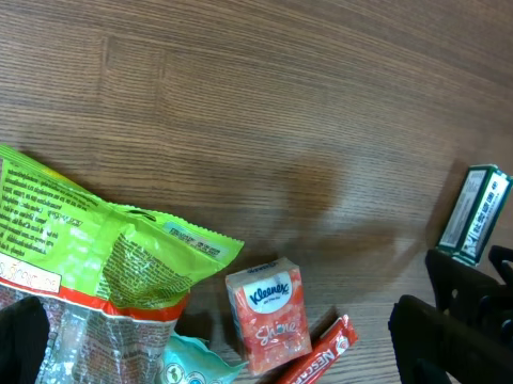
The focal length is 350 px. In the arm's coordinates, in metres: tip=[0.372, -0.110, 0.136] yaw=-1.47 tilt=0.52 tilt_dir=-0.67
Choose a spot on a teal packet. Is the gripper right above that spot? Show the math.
Teal packet: pixel (192, 366)
Where the gripper would land: (148, 235)
Offset right in the picture ~ 0.032 m
Offset up in the picture ~ -0.095 m
Picture right, in the arm's axes = (cos(yaw), sin(yaw)) = (cos(-1.47), sin(-1.47)) = (0.101, -0.995)
Picture up, in the arm's axes = (-sin(yaw), cos(yaw)) = (0.995, 0.101)
Move = offset right * picture right + offset up * picture up = 0.032 * (0.101, -0.995) + (-0.095) * (0.995, 0.101) = (-0.091, -0.041) m
Target = tip + move = (0.372, -0.110) + (-0.091, -0.041) = (0.281, -0.151) m
Length of the move = sqrt((-0.091)**2 + (-0.041)**2) = 0.100 m
Lined up (within 0.02 m)? 0.100 >= 0.02, so no
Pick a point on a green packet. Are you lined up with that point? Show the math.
Green packet: pixel (93, 252)
Where the gripper would land: (148, 235)
Offset right in the picture ~ -0.029 m
Offset up in the picture ~ -0.006 m
Picture right, in the arm's axes = (cos(yaw), sin(yaw)) = (cos(-1.47), sin(-1.47)) = (0.101, -0.995)
Picture up, in the arm's axes = (-sin(yaw), cos(yaw)) = (0.995, 0.101)
Move = offset right * picture right + offset up * picture up = -0.029 * (0.101, -0.995) + (-0.006) * (0.995, 0.101) = (-0.009, 0.028) m
Target = tip + move = (0.372, -0.110) + (-0.009, 0.028) = (0.363, -0.082) m
Length of the move = sqrt((-0.009)**2 + 0.028**2) = 0.029 m
Lined up (within 0.02 m)? 0.029 >= 0.02, so no
